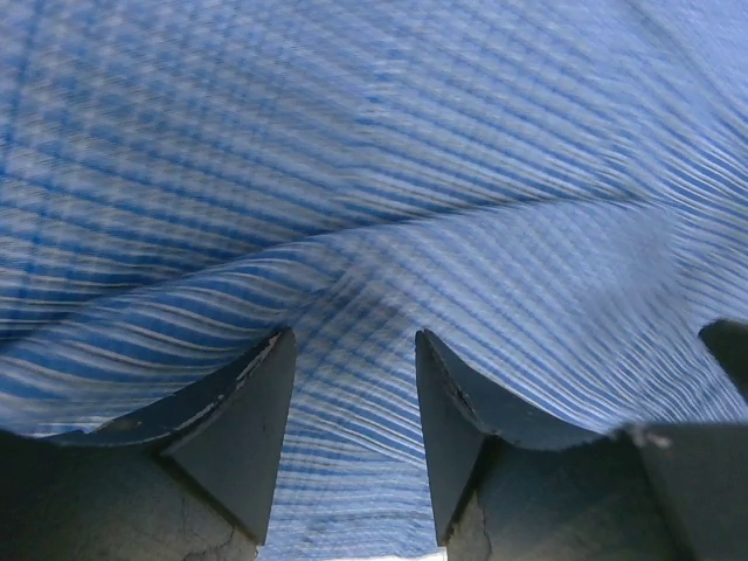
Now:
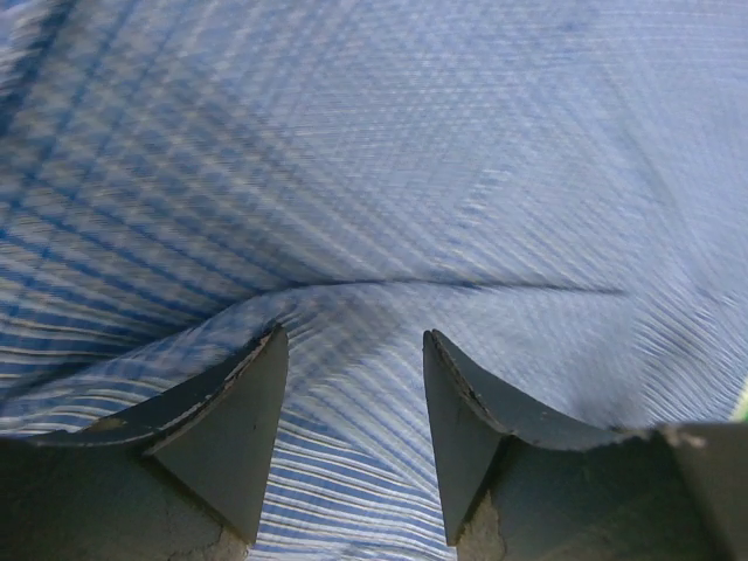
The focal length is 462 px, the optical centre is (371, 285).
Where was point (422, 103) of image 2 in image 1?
out of view
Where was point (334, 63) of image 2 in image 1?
out of view
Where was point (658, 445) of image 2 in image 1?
on the gripper
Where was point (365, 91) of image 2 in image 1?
out of view
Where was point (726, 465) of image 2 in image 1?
on the gripper
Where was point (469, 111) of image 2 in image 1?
out of view
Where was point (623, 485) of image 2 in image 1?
on the gripper
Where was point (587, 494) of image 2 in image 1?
on the gripper
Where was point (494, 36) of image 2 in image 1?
out of view
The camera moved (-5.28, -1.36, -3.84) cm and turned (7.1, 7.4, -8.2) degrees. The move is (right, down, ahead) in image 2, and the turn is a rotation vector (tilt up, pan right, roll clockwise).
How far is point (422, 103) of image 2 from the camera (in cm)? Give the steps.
In image 1: out of view, so can't triangulate
Estimated depth ≈ 15.3 cm
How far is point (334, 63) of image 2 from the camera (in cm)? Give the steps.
In image 1: out of view, so can't triangulate
Estimated depth ≈ 13.2 cm
